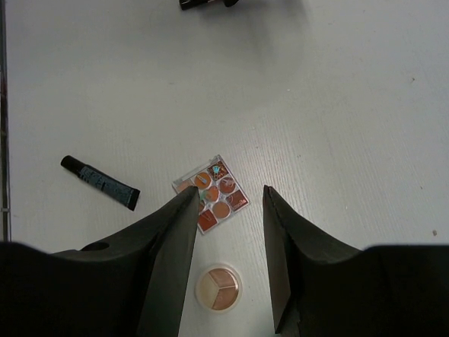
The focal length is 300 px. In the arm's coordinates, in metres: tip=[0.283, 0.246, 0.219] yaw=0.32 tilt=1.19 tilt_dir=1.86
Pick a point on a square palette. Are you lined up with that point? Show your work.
Square palette: at (212, 195)
Where the gripper would land if lowered straight down: (223, 227)
Error right in the image ≈ -0.013 m
Error up in the image ≈ 0.036 m
Image right, in the arm's axes = (cos(yaw), sin(yaw)) = (cos(0.32), sin(0.32)) = (0.949, 0.315)
Image up, in the arm's axes = (-sin(yaw), cos(yaw)) = (-0.315, 0.949)
Move = error right · image right + error up · image up = -0.013 · (0.949, 0.315) + 0.036 · (-0.315, 0.949) = (-0.024, 0.030) m
Target = tip + move = (0.283, 0.246) + (-0.024, 0.030) = (0.259, 0.276) m
Distance to move = √((-0.024)² + 0.030²) = 0.038 m
Lined up (within 0.02 m)? 0.038 ≥ 0.02, so no
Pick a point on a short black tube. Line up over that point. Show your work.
Short black tube: at (100, 182)
Where the gripper would land if lowered straight down: (223, 227)
Error right in the image ≈ -0.139 m
Error up in the image ≈ 0.045 m
Image right, in the arm's axes = (cos(yaw), sin(yaw)) = (cos(0.32), sin(0.32)) = (0.949, 0.315)
Image up, in the arm's axes = (-sin(yaw), cos(yaw)) = (-0.315, 0.949)
Move = error right · image right + error up · image up = -0.139 · (0.949, 0.315) + 0.045 · (-0.315, 0.949) = (-0.146, -0.001) m
Target = tip + move = (0.283, 0.246) + (-0.146, -0.001) = (0.137, 0.245) m
Distance to move = √((-0.146)² + (-0.001)²) = 0.146 m
Lined up to begin with (within 0.02 m)? 0.146 ≥ 0.02, so no
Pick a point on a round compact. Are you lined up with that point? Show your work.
Round compact: at (217, 289)
Where the gripper would land if lowered straight down: (223, 227)
Error right in the image ≈ -0.004 m
Error up in the image ≈ -0.065 m
Image right, in the arm's axes = (cos(yaw), sin(yaw)) = (cos(0.32), sin(0.32)) = (0.949, 0.315)
Image up, in the arm's axes = (-sin(yaw), cos(yaw)) = (-0.315, 0.949)
Move = error right · image right + error up · image up = -0.004 · (0.949, 0.315) + (-0.065) · (-0.315, 0.949) = (0.017, -0.063) m
Target = tip + move = (0.283, 0.246) + (0.017, -0.063) = (0.300, 0.183) m
Distance to move = √(0.017² + (-0.063)²) = 0.065 m
Lined up (within 0.02 m)? 0.065 ≥ 0.02, so no
